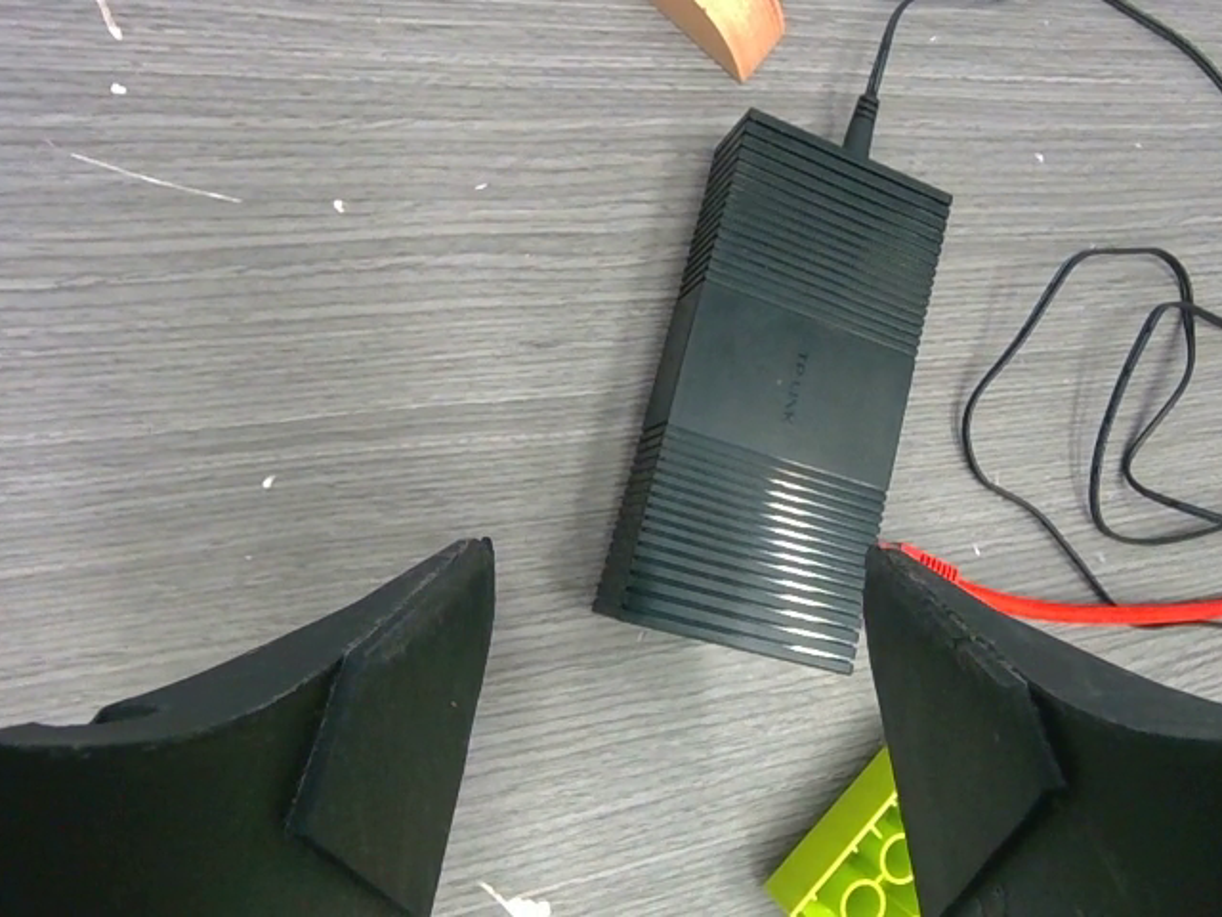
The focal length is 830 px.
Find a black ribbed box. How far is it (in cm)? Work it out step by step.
Position in the image: (755, 491)
Opposite edges: (721, 643), (844, 153)
Size in the image = √((844 − 721)² + (643 − 153)²) = 505 px
Actual size ≈ 13.6 cm
Distance = focal length × actual size ÷ size in the image = 830 × 13.6 ÷ 505 = 22.4 cm
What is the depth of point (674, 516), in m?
0.206
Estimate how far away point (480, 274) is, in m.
0.220
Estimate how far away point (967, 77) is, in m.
0.274
